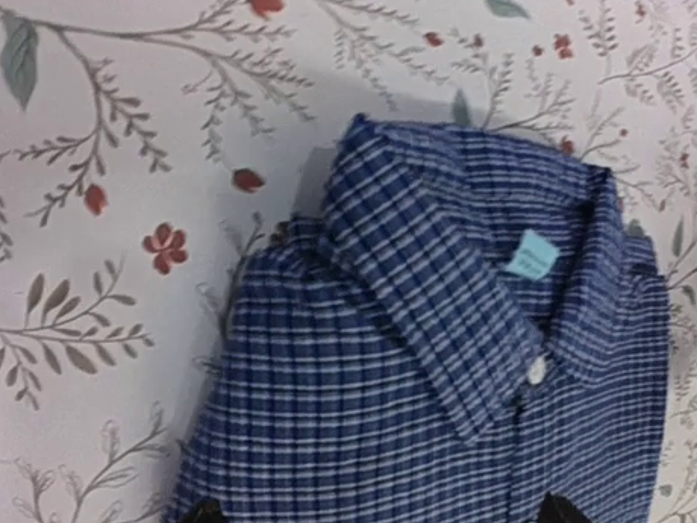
Say the depth of pixel (315,366). Tell me briefly.
Answer: That's 16.1 cm.
Let me know the depth of pixel (275,449). Tell me briefly.
Answer: 15.7 cm, roughly.
How far from the camera would you say pixel (641,258) is? Tell me briefly.
Answer: 26.5 cm.
Need the closer of pixel (655,511) and pixel (340,473) to the camera. Tell me briefly.
Answer: Pixel (340,473) is nearer the lens.
depth check: pixel (115,79) vs pixel (415,70), which is farther
Tell me briefly.
Answer: My answer is pixel (415,70).
Not the pixel distance, the real one: how far is pixel (275,449) from pixel (340,473)? Tell me briefly.
Answer: It comes to 2.4 cm.
How much distance lies between pixel (315,366) and pixel (655,511), point to point? Tell me briefly.
Answer: Around 32.7 cm.
